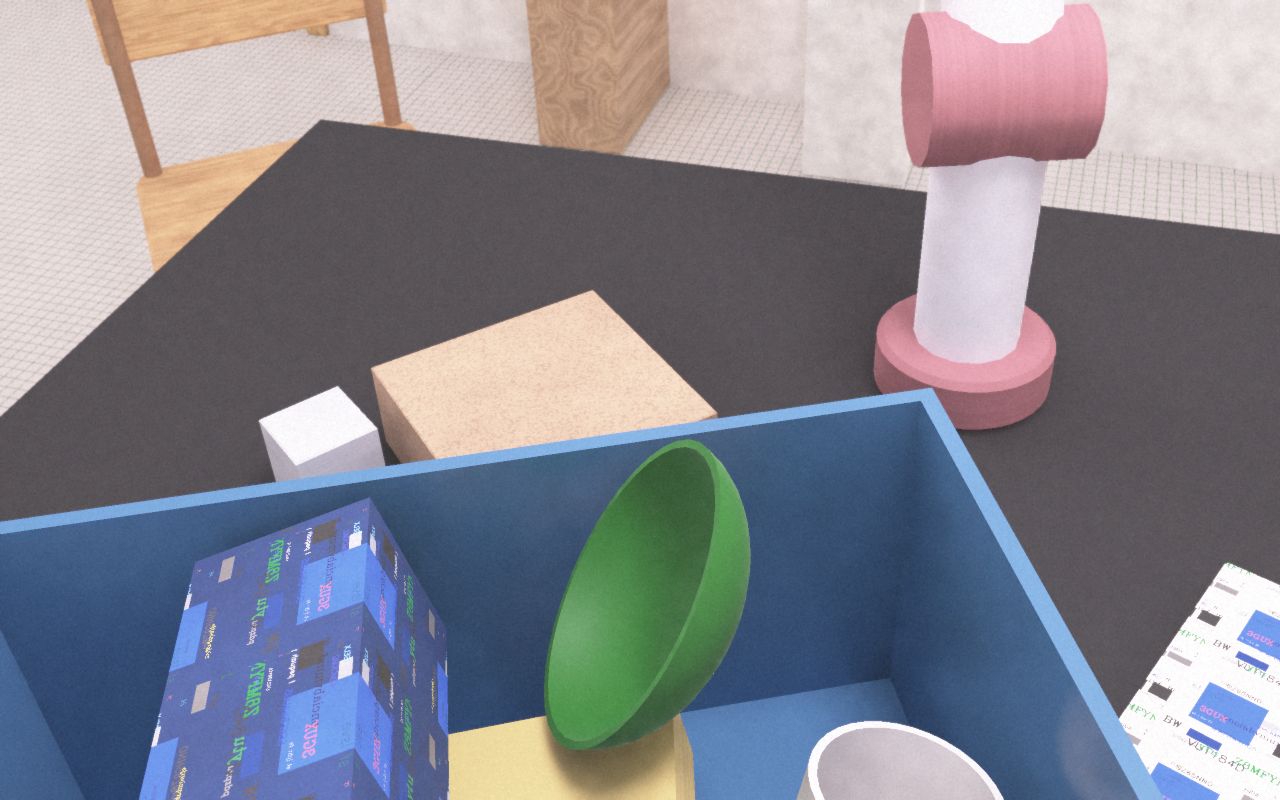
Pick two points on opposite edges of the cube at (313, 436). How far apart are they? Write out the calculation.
Physical span ≈ 6.0 cm
Edges: (266, 447), (372, 424)
Apparent span = √((372 - 266)² + (447 - 424)²) = 108 px
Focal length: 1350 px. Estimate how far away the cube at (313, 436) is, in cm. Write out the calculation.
Depth = focal length · physical span / apparent span = 1350 · 6.0 / 108 = 75.0 cm
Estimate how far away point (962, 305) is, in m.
0.748
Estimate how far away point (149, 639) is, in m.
0.540
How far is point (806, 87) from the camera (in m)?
2.796
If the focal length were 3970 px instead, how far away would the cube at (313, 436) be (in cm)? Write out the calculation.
Depth = focal length · physical span / apparent span = 3970 · 6.0 / 108 = 220.6 cm
